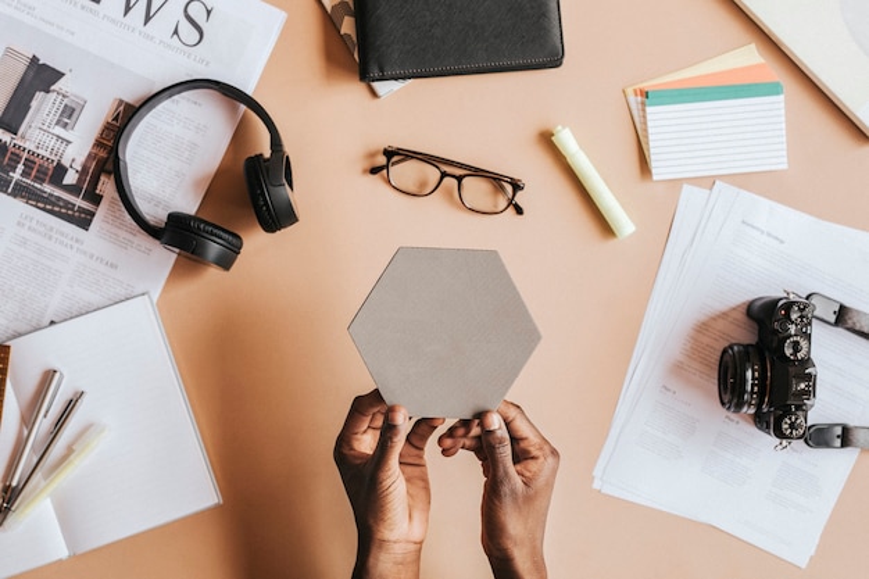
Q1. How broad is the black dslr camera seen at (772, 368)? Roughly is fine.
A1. 12cm

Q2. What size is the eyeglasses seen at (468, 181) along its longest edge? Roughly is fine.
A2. 15cm

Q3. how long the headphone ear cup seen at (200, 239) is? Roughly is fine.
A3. 7cm

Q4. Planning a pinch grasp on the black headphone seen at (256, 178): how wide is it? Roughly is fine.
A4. 17cm

